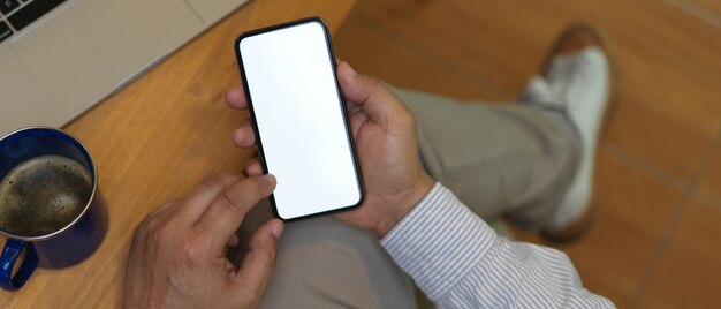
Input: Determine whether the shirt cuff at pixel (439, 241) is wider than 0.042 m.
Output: Yep
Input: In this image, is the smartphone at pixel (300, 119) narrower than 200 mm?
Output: Yep
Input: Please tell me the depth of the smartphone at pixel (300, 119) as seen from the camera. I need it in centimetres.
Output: 61.9 cm
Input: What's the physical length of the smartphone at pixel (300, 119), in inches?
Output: 5.7 in
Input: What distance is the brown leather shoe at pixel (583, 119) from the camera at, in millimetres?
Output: 938 mm
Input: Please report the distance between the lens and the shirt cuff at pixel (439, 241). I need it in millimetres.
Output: 658 mm
